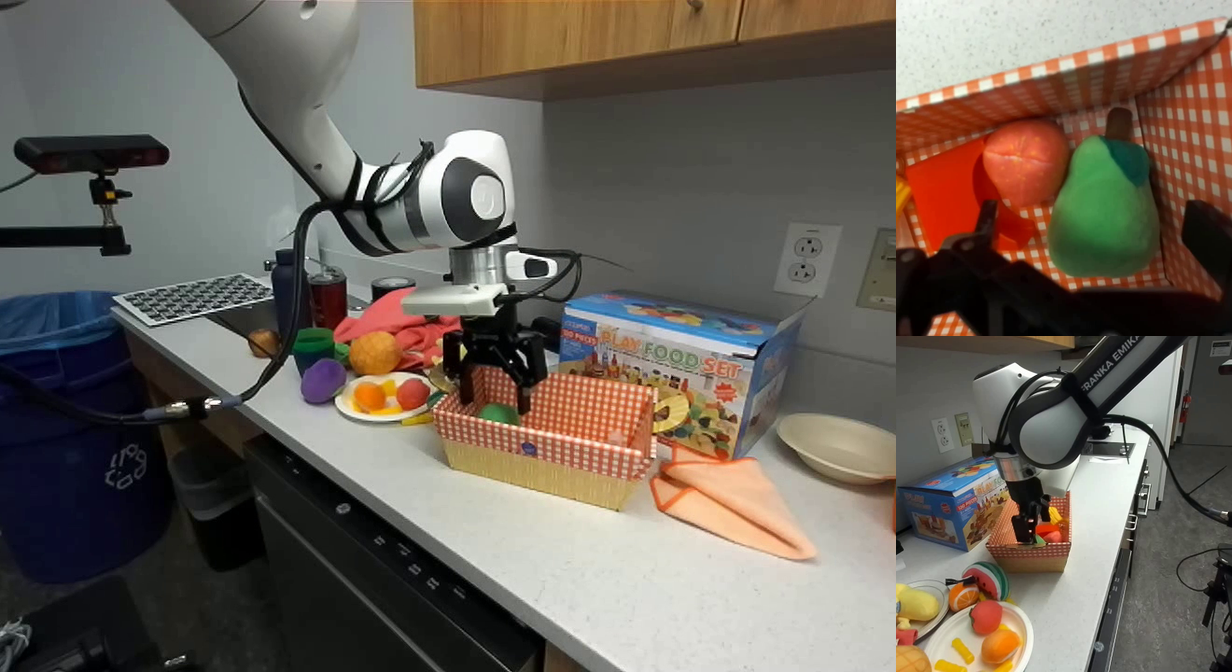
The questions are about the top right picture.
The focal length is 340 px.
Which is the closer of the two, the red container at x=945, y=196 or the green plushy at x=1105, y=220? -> The green plushy.
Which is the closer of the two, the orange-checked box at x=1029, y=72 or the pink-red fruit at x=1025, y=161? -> The orange-checked box.
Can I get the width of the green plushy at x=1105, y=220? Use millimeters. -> 52mm.
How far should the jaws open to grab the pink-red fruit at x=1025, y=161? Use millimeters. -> 50mm.
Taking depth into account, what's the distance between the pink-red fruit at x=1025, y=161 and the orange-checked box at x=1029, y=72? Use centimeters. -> 7.0cm.
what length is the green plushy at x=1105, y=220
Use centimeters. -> 7.8cm.
